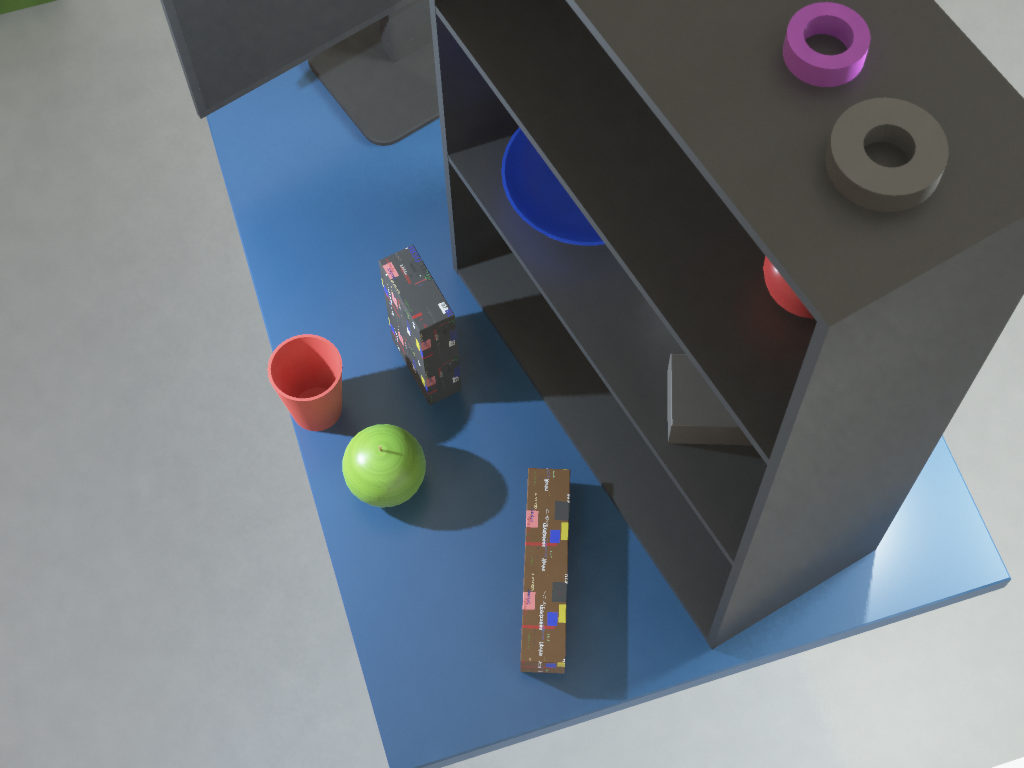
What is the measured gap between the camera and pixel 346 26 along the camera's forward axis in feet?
5.648

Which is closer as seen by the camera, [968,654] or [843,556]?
[843,556]

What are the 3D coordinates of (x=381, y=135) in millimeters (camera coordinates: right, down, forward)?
(-149, -285, 1803)

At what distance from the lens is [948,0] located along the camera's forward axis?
3.046m

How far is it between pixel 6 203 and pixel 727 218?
198.0 cm

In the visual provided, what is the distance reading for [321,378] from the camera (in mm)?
1655

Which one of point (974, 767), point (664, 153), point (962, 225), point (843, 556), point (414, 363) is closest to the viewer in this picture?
point (962, 225)

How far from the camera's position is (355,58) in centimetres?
185.0

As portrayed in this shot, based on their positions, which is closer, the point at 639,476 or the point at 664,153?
the point at 664,153

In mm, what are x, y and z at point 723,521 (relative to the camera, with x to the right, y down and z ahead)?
(182, 119, 1356)

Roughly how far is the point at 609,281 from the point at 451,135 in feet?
0.683

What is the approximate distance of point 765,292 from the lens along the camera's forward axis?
1.200 meters

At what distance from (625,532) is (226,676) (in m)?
1.093

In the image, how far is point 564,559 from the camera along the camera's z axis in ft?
5.086

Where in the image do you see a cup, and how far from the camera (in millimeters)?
(308, 378), 1654 millimeters

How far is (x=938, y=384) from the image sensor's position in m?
1.186

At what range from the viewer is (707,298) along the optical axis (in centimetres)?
119.8

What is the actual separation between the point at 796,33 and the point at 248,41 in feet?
2.604
